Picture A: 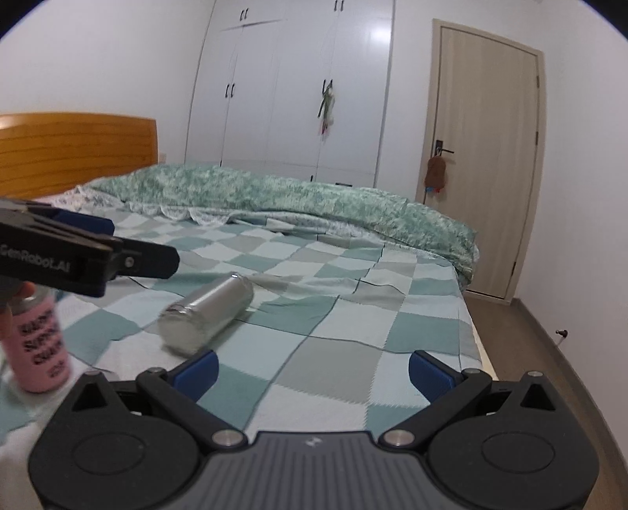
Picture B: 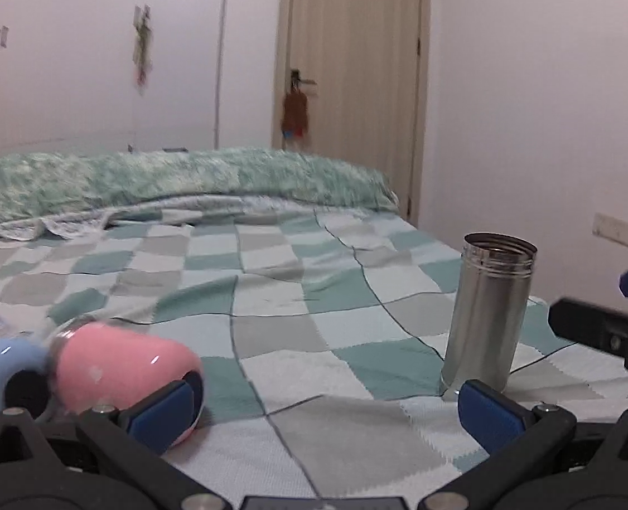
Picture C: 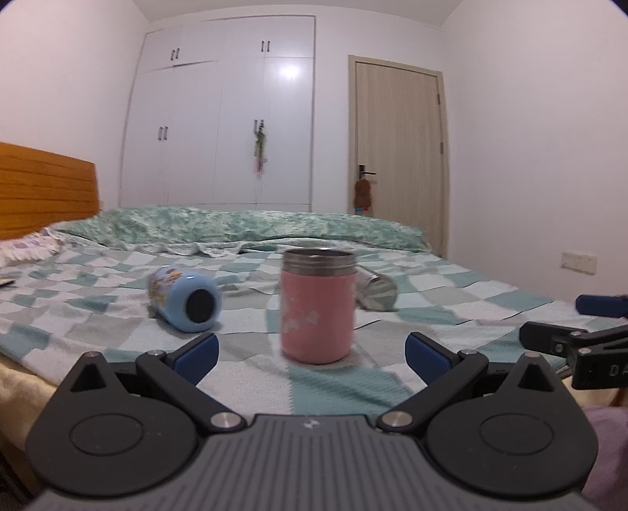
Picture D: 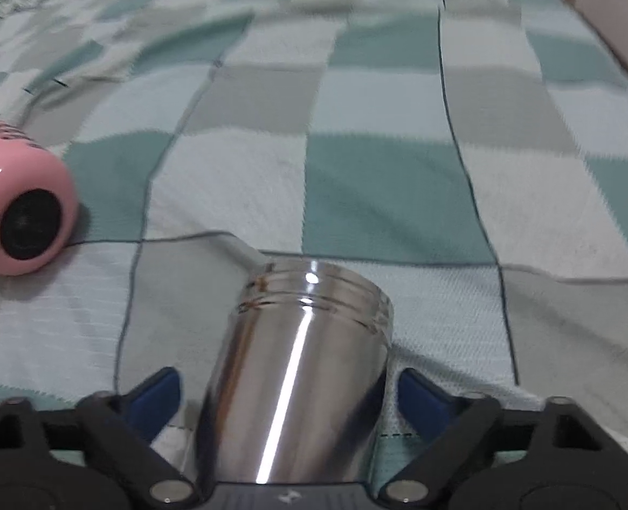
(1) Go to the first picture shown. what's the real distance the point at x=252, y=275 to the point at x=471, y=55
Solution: Straight-line distance, the point at x=252, y=275 to the point at x=471, y=55: 220.6 centimeters.
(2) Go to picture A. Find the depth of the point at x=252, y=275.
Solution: The point at x=252, y=275 appears at a camera distance of 55.8 centimeters.
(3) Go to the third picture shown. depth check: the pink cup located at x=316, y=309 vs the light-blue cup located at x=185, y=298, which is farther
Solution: Between the pink cup located at x=316, y=309 and the light-blue cup located at x=185, y=298, the greater distance from the camera belongs to the light-blue cup.
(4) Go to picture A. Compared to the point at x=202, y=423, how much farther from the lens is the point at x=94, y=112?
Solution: Along the optical axis, the point at x=94, y=112 is offset behind the point at x=202, y=423 by 120.9 centimeters.
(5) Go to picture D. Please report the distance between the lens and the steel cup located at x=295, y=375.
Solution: The estimated depth of the steel cup located at x=295, y=375 from the camera is 10.7 centimeters.
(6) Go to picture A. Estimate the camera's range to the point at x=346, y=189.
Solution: Relative to the camera, the point at x=346, y=189 sits at a depth of 100.2 centimeters.
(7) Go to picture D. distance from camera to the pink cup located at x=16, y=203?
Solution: The picture puts the pink cup located at x=16, y=203 at a depth of 17.4 centimeters.
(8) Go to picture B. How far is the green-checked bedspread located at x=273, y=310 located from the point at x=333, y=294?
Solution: The direct distance between the green-checked bedspread located at x=273, y=310 and the point at x=333, y=294 works out to 9.3 centimeters.
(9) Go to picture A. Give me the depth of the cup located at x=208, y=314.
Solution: The camera is separated from the cup located at x=208, y=314 by 31.7 centimeters.
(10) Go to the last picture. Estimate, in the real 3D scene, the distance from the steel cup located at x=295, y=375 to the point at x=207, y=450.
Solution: The vector from the steel cup located at x=295, y=375 to the point at x=207, y=450 has a length of 3.4 centimeters.
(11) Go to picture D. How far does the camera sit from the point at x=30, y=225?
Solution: The depth at the point at x=30, y=225 is 18.7 centimeters.
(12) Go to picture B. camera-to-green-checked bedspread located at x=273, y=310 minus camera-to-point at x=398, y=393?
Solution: The depth offset of the green-checked bedspread located at x=273, y=310 relative to the point at x=398, y=393 is 18.6 centimeters.
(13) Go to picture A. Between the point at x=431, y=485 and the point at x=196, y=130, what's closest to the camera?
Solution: Comparing how far the point at x=431, y=485 and the point at x=196, y=130 are from the camera, the nearer is the point at x=431, y=485.
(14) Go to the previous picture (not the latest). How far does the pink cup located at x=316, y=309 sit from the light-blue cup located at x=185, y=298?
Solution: Measured point to point, the light-blue cup located at x=185, y=298 and the pink cup located at x=316, y=309 are 17.4 centimeters apart.
